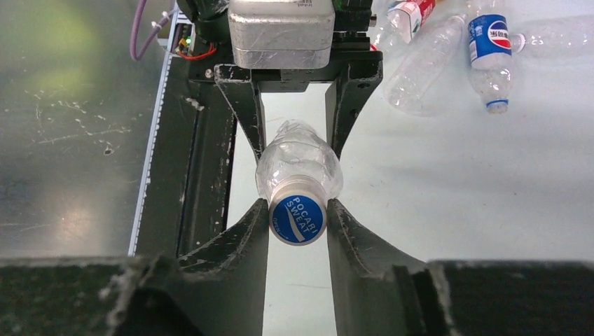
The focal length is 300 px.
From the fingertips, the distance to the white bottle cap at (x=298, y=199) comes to 0.8 cm.
